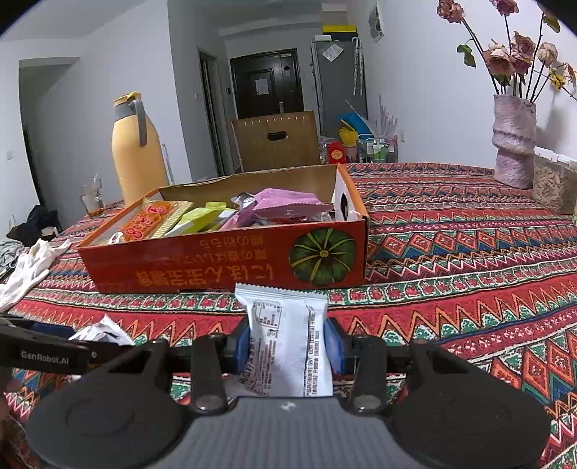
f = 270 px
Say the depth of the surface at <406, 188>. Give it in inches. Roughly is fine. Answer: Roughly 19 inches.
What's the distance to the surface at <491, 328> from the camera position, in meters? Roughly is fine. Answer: Roughly 0.17 meters.
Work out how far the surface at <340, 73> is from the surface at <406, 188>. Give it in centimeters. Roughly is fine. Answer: Roughly 275 centimeters.
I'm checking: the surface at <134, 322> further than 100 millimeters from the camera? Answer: Yes.
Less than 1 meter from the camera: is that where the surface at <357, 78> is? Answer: No.
